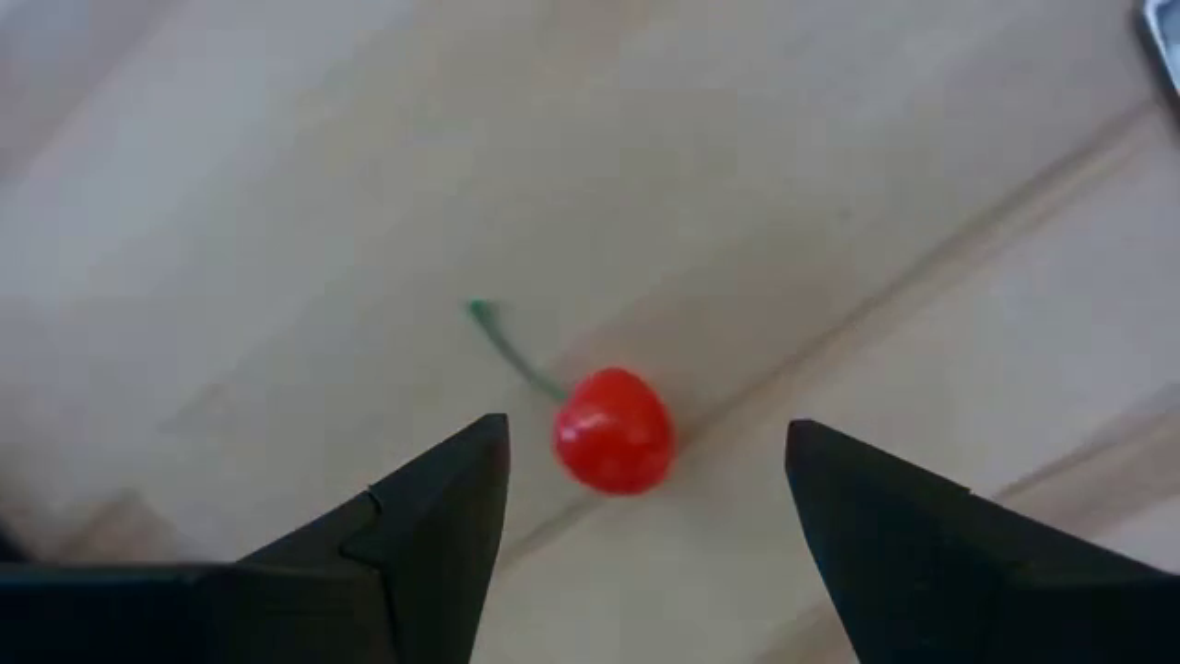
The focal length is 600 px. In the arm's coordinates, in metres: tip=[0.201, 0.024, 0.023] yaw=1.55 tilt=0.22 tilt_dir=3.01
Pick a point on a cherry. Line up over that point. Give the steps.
Cherry: pixel (614, 430)
Spot straight below the gripper: (647, 432)
Offset right in the image ~ -0.006 m
Offset up in the image ~ 0.001 m
Image right, in the arm's axes = (cos(yaw), sin(yaw)) = (cos(1.55), sin(1.55)) = (0.021, 1.000)
Image up, in the arm's axes = (-sin(yaw), cos(yaw)) = (-1.000, 0.021)
Move = offset right * image right + offset up * image up = -0.006 * (0.021, 1.000) + 0.001 * (-1.000, 0.021) = (-0.001, -0.006) m
Target = tip + move = (0.201, 0.024) + (-0.001, -0.006) = (0.200, 0.018) m
Distance to move = sqrt((-0.001)**2 + (-0.006)**2) = 0.006 m
Lined up before moving (within 0.02 m)? 0.006 < 0.02, so yes
